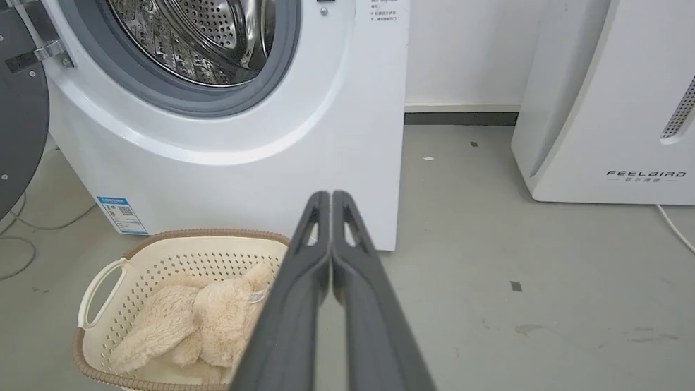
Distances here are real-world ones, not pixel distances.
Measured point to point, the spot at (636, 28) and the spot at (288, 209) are 0.614 m apart.
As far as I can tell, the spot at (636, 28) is 0.516 m from the camera.
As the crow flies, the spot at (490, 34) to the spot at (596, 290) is 0.626 m.
